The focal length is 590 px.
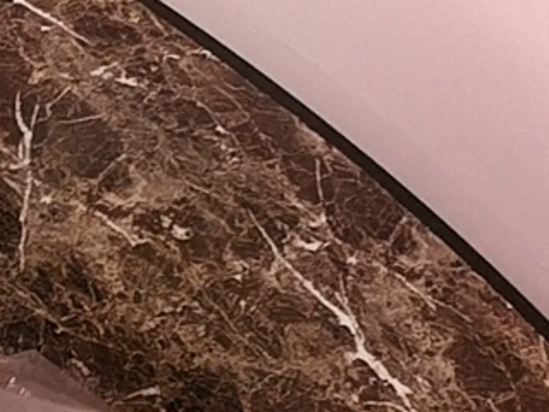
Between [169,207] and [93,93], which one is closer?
[169,207]

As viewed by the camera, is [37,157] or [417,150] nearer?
[37,157]

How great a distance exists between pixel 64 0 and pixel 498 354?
53.1cm

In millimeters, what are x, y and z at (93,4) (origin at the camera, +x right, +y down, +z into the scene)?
(-176, -208, 555)

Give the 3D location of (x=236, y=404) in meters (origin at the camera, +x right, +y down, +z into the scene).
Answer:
(-0.026, 0.140, 0.401)

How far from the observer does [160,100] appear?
515 mm

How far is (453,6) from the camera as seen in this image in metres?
0.425

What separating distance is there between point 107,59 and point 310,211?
23.2 cm

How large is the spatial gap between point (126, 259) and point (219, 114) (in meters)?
0.166

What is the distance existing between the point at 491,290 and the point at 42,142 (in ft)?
1.370

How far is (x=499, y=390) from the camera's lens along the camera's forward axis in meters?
0.473

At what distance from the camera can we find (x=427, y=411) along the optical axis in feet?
1.454

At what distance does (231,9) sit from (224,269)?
0.861ft

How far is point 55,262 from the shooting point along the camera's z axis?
0.413m

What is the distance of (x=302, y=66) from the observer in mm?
553

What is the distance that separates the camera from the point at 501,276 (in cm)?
54.9

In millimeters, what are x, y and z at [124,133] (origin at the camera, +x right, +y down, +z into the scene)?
(-125, -63, 487)

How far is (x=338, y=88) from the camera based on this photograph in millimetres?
544

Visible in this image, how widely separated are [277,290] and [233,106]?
0.180 meters

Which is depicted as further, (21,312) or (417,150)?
(417,150)

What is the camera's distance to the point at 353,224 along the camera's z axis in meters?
0.508

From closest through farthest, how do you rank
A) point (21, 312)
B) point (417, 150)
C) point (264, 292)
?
point (21, 312) < point (264, 292) < point (417, 150)

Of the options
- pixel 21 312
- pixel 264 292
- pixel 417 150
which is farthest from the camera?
pixel 417 150
